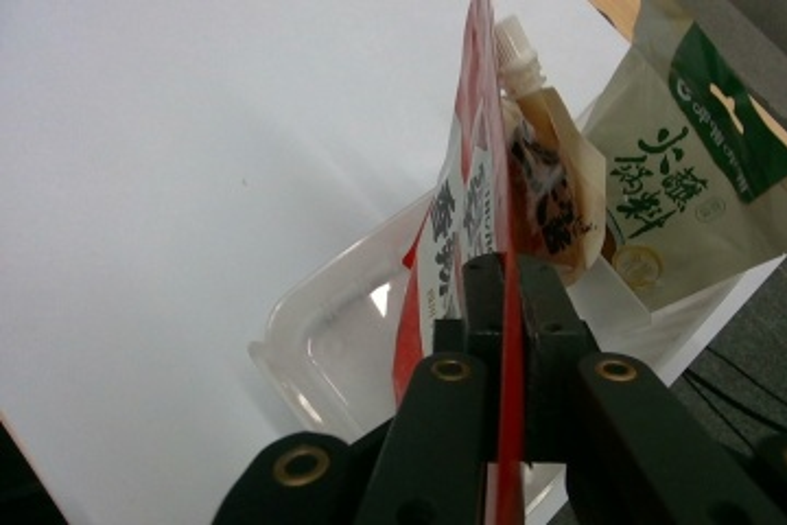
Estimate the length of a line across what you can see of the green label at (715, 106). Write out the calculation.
Real size ≈ 7.1 cm
Opposite edges: (676, 54), (773, 184)
Size in the image = √((773 - 676)² + (184 - 54)²) = 162 px
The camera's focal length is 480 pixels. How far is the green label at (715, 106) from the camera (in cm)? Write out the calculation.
Distance from the camera = focal length × real size / size in the image = 480 × 7.1 / 162 = 21.0 cm
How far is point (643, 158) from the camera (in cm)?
25.8
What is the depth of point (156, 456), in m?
0.246
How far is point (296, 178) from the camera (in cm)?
31.2
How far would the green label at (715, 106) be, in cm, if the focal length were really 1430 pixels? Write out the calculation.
Distance from the camera = focal length × real size / size in the image = 1430 × 7.1 / 162 = 62.7 cm
